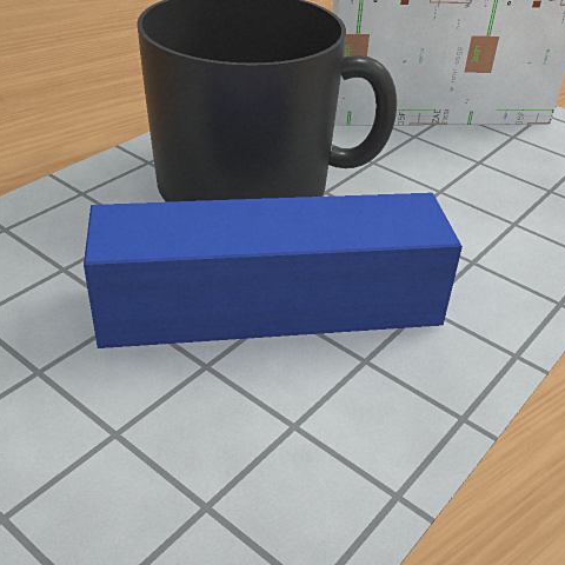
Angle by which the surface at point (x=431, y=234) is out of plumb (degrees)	90 degrees
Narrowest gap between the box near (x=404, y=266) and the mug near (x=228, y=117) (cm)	4 centimeters
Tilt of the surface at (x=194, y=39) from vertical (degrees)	2 degrees
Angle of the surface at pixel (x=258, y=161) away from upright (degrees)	2 degrees
